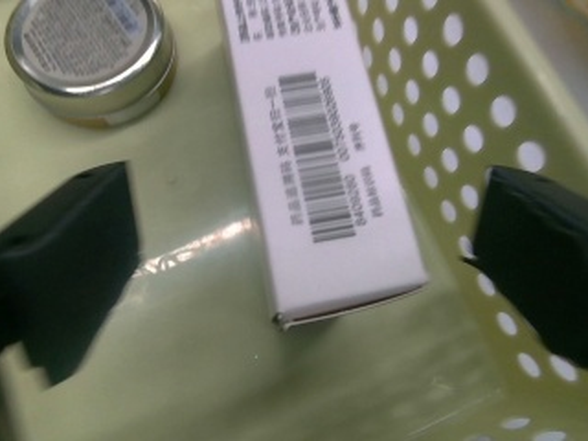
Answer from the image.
Where in the image can you see a round tin?
Answer:
x=87, y=50
Measure the straight-line distance from the point at x=329, y=329 to the white box @ x=322, y=166. [centimeters] Leave out the unit.
Answer:
9.7
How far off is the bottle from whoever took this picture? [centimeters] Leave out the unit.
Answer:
Not found.
